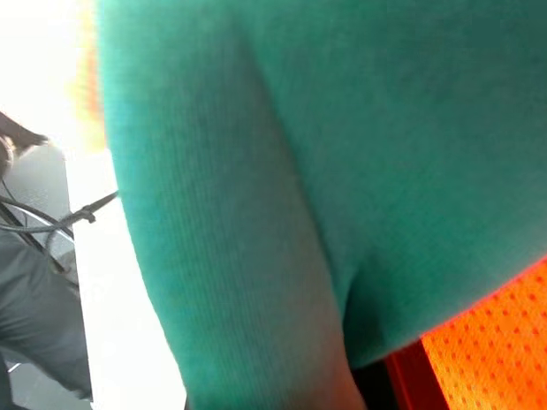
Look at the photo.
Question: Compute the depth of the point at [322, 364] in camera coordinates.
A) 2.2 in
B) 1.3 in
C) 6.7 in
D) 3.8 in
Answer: A

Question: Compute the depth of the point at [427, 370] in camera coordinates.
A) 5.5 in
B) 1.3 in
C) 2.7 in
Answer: C

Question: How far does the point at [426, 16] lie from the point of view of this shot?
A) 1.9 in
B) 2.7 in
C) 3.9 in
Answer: A

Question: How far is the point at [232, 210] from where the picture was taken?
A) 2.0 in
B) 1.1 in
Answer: A

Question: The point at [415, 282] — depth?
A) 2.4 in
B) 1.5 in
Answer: A

